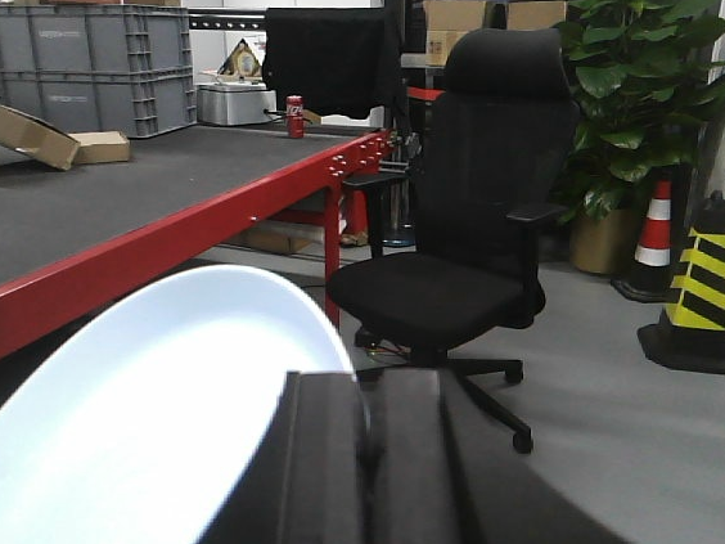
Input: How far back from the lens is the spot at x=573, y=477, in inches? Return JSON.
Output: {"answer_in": 68.2}
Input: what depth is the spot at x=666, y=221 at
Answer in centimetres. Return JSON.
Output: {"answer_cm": 259.9}
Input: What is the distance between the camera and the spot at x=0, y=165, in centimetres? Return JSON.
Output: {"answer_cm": 179.5}
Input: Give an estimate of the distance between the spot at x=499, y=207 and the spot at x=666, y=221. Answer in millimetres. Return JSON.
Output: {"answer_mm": 1108}
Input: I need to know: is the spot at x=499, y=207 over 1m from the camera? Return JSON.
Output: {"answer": true}
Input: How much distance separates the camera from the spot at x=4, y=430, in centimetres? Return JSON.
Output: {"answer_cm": 23.3}
